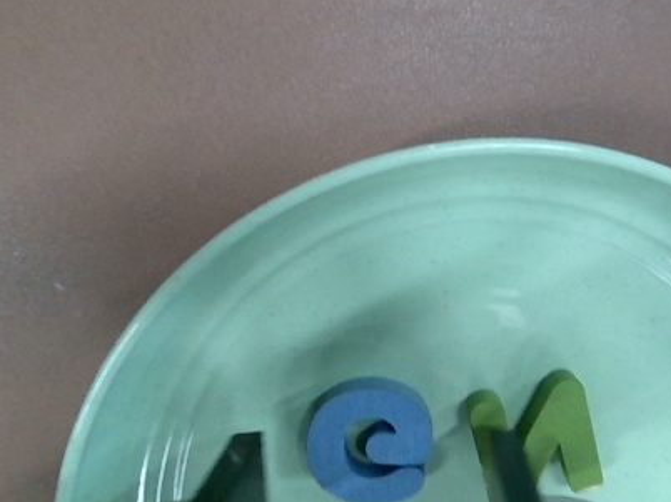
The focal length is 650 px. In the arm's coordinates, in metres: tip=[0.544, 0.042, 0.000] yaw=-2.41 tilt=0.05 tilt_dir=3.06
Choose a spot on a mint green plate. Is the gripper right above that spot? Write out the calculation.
Mint green plate: pixel (453, 269)
Spot straight below the gripper: (375, 461)
Error right in the picture ≈ 0.020 m
Error up in the picture ≈ 0.049 m
Picture right, in the arm's axes = (cos(yaw), sin(yaw)) = (cos(-2.41), sin(-2.41)) = (-0.744, -0.668)
Picture up, in the arm's axes = (-sin(yaw), cos(yaw)) = (0.668, -0.744)
Move = error right × picture right + error up × picture up = 0.020 × (-0.744, -0.668) + 0.049 × (0.668, -0.744) = (0.018, -0.050) m
Goal = tip + move = (0.544, 0.042) + (0.018, -0.050) = (0.562, -0.008) m
Distance to move = √(0.018² + (-0.050)²) = 0.053 m
Lined up (within 0.02 m)? 0.053 ≥ 0.02, so no
